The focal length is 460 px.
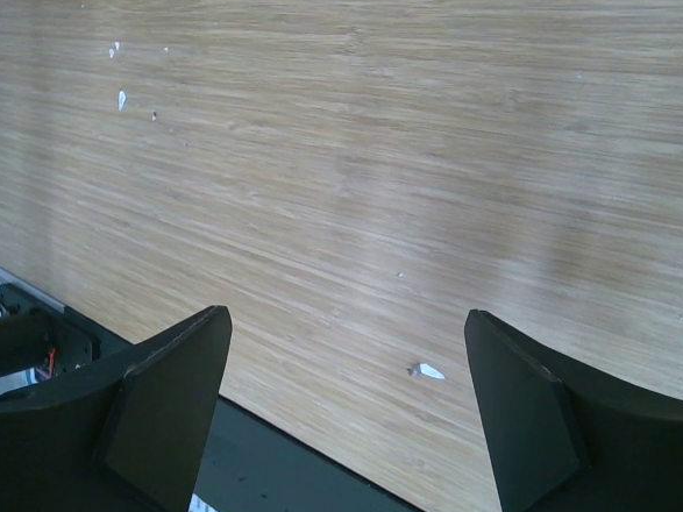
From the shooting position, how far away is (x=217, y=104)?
13.49 inches

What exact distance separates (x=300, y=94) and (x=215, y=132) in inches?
3.27

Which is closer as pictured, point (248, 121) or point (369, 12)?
point (369, 12)

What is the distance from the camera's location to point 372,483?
0.310m

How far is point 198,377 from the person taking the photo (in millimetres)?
120

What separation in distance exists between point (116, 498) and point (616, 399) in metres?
0.087

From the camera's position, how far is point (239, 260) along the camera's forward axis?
35.1 centimetres

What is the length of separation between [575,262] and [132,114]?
36.8 centimetres

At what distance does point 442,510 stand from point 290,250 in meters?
0.197

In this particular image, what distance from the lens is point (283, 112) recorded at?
31.1 centimetres

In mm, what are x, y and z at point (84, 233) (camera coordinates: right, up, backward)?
(-259, 23, -462)

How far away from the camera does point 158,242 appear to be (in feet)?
1.313

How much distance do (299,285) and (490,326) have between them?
0.693 feet

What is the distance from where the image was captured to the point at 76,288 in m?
0.486

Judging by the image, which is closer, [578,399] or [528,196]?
[578,399]

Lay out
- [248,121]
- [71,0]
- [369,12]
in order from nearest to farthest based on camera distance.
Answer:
[369,12], [248,121], [71,0]

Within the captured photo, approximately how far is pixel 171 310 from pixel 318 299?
161 mm

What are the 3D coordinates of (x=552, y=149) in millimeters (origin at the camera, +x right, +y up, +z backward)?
(105, 53, -224)

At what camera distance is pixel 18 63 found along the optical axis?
1.604 feet

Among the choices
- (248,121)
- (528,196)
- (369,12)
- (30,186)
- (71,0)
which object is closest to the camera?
(528,196)

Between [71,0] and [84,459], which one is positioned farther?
[71,0]

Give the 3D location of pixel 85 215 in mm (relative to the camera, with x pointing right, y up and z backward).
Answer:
(-255, 40, -458)

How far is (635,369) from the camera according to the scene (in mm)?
216
